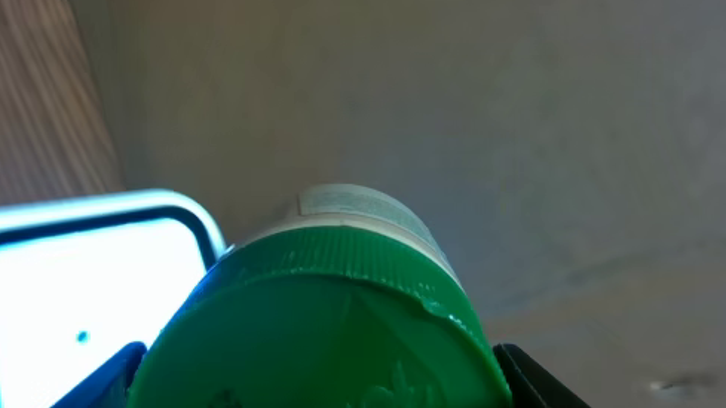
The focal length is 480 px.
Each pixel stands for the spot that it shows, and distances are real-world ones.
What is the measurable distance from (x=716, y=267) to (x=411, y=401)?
0.148 meters

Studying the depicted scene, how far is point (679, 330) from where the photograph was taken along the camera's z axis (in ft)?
0.566

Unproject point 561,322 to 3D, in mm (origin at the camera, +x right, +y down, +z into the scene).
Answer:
(76, 45, 189)

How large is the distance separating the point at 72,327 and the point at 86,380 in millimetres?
87

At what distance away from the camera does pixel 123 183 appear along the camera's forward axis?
0.275 m

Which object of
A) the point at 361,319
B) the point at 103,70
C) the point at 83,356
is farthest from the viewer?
the point at 103,70

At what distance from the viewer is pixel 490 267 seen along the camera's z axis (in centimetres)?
20.0

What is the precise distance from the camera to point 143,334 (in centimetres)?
16.1

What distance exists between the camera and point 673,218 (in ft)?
0.565

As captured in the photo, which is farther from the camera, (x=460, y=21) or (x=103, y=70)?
(x=103, y=70)

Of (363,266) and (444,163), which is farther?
(444,163)

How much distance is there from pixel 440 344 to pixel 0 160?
9.37 inches

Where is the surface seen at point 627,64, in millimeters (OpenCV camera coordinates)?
(95, -50, 177)

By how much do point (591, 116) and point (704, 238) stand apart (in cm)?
5.5

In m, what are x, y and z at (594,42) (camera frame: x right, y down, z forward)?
(0.086, -0.060, 0.181)

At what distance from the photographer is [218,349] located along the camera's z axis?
0.222 feet

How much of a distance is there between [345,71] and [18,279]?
15.5cm

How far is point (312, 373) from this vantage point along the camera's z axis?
6.8cm

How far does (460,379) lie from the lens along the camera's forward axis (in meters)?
0.071

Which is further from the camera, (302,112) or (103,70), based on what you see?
(103,70)

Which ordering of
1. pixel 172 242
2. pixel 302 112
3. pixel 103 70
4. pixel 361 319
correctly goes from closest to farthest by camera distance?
pixel 361 319
pixel 172 242
pixel 302 112
pixel 103 70

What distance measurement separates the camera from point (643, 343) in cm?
17.7

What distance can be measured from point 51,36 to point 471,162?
25.1 centimetres
